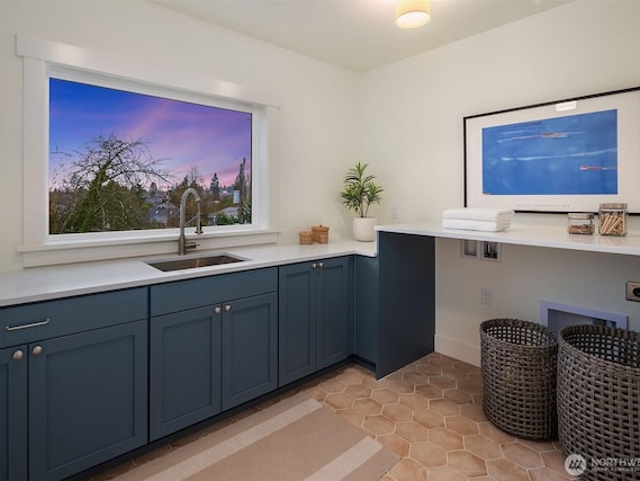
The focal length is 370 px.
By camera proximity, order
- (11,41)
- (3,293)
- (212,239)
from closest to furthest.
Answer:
(3,293), (11,41), (212,239)

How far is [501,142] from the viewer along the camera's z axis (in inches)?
102

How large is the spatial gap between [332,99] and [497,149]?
147cm

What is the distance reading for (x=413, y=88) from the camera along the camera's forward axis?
122 inches

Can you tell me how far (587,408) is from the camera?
1.66 metres

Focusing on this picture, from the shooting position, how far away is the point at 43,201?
192 cm

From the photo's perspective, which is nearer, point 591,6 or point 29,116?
point 29,116

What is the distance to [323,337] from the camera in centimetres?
253

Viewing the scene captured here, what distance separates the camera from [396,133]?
323cm

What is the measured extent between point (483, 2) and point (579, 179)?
1.21 metres

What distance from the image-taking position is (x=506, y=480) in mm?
1680

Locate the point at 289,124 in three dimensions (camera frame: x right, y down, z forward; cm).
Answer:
(-25, -94, 300)

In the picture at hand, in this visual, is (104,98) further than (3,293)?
Yes

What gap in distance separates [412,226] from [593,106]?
1.22m

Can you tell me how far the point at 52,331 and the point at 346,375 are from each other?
6.03 ft

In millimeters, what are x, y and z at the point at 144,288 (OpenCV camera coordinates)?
(-815, 224, 1696)

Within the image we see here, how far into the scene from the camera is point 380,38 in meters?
2.75

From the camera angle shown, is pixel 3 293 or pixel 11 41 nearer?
pixel 3 293

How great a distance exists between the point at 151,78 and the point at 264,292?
4.82 ft

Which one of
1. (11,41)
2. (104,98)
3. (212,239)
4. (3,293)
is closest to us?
(3,293)

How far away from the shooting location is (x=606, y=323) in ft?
7.29

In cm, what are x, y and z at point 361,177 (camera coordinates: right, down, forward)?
(38, -58, 345)

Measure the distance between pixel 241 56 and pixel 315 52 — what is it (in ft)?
2.15
